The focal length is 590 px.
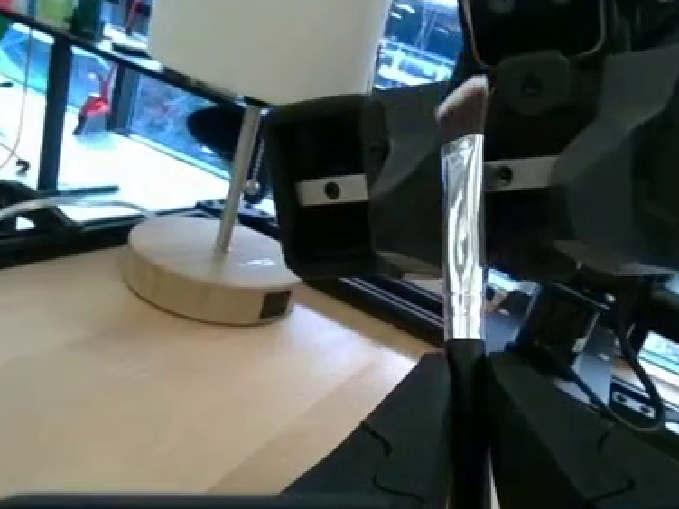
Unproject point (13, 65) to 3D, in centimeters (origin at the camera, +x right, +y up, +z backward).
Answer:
(-178.9, 104.2, -354.4)

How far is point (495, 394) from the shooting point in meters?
0.089

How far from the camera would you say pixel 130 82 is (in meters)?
3.689

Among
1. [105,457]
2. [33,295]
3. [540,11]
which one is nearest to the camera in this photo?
[540,11]

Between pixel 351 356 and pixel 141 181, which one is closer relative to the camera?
pixel 351 356

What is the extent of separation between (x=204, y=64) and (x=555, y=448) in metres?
0.374

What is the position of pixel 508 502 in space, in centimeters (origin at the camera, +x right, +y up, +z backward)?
(2.5, -3.7, -8.3)

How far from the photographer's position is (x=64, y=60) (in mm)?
2598

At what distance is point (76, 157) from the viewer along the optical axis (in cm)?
337.9

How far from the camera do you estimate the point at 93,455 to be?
292mm

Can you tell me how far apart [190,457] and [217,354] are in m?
0.105

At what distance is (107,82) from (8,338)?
367.6 cm

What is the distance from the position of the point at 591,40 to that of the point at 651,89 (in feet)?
0.139

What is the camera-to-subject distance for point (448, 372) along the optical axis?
3.67 inches

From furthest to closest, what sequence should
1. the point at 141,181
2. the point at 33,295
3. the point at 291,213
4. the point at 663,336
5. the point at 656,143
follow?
the point at 141,181, the point at 663,336, the point at 33,295, the point at 291,213, the point at 656,143

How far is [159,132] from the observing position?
3.726 m

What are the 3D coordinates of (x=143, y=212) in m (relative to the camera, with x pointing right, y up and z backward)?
(-0.174, 0.037, -0.558)

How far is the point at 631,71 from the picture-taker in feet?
0.537

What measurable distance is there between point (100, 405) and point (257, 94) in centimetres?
20.8

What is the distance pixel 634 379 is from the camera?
51.4cm

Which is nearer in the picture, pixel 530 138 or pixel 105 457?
pixel 530 138

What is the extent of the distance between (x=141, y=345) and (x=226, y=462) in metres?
0.118
